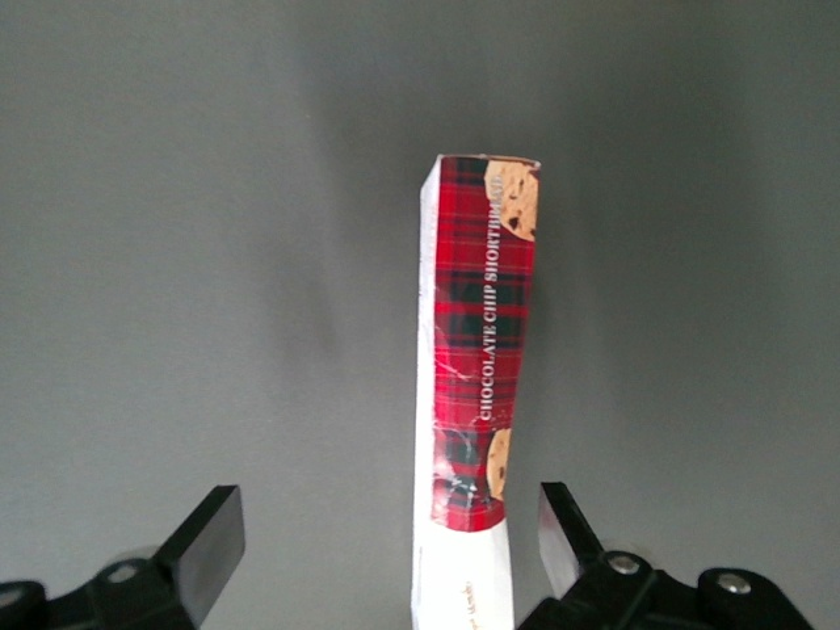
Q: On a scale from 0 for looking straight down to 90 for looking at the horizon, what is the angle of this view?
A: Approx. 8 deg
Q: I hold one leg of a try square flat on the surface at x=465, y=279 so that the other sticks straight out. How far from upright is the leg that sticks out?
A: Approx. 6 deg
